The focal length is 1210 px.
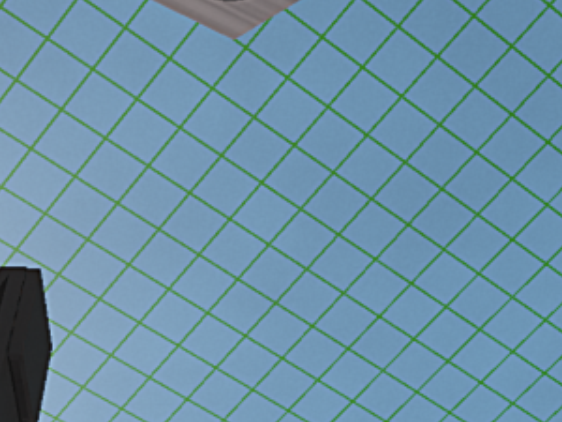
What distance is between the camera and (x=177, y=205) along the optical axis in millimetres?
274

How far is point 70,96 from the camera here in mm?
258

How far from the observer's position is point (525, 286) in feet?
0.97

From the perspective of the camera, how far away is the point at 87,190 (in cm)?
26.9

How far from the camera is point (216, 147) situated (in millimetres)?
268

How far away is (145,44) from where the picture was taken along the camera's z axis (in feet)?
0.83

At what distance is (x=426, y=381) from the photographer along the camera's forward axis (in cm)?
30.7
